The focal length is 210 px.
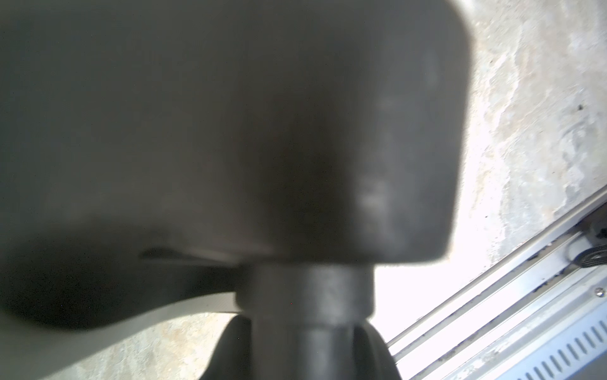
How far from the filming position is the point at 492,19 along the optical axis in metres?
0.27

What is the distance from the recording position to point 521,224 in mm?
257

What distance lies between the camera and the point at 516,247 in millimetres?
254

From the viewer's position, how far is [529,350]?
24.3 centimetres

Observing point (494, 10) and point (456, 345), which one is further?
point (494, 10)

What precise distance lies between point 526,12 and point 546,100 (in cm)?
11.0

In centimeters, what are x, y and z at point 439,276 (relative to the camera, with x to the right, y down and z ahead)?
(17.5, 8.4, 25.5)

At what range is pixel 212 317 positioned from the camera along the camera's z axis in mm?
259

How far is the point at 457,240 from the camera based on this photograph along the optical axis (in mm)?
257

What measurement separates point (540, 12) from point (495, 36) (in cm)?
6.4

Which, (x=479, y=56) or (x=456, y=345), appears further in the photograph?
(x=479, y=56)

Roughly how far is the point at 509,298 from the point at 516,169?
14.4cm

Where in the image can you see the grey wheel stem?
(309,296)

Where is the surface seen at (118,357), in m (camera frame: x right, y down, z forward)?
(-0.214, 0.177, 0.258)

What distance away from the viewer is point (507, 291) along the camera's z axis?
24.8 centimetres

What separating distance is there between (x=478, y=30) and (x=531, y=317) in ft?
1.09

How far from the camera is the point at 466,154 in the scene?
0.26m
